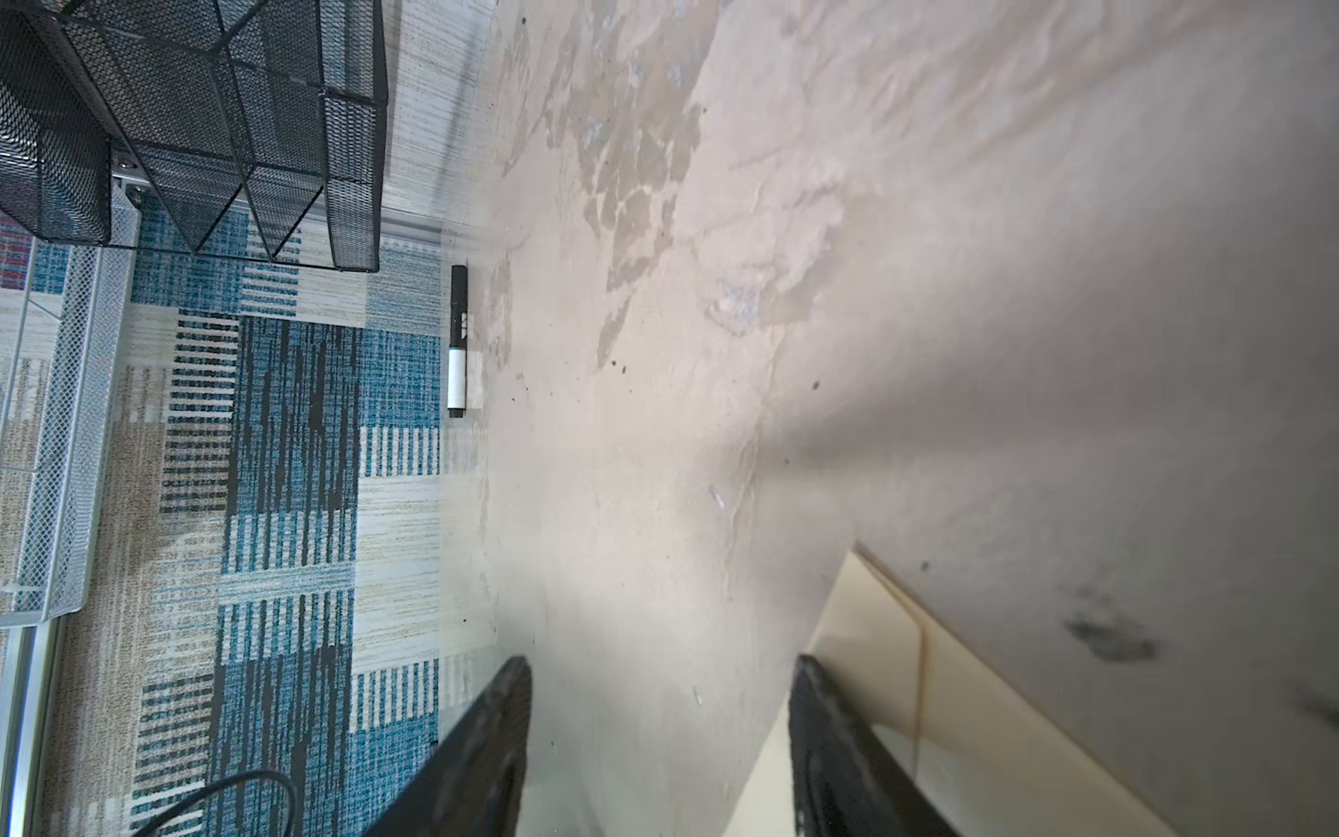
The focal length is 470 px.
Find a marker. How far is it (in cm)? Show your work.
Position in the image: (457, 300)
Edges: (455, 417), (459, 264)
Size in the image = √((459 - 455)² + (417 - 264)²) = 153 px
Actual size ≈ 14.7 cm
Depth = focal length · actual size / size in the image = 470 · 14.7 / 153 = 45.2 cm
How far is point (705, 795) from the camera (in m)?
0.130
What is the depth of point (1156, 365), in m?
0.056
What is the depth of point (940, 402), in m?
0.078
